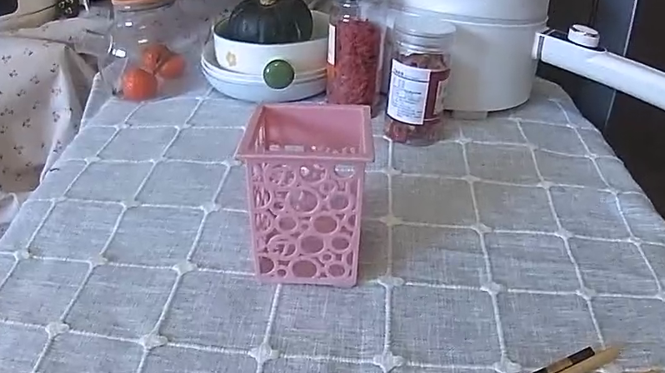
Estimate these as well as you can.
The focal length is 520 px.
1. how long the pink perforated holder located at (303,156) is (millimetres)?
121 millimetres
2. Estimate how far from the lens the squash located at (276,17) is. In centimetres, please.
52.8 centimetres
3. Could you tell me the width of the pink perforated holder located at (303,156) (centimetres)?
6.9 centimetres
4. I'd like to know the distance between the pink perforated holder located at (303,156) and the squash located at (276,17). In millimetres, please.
332 millimetres
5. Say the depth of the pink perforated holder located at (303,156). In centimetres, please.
28.2 centimetres
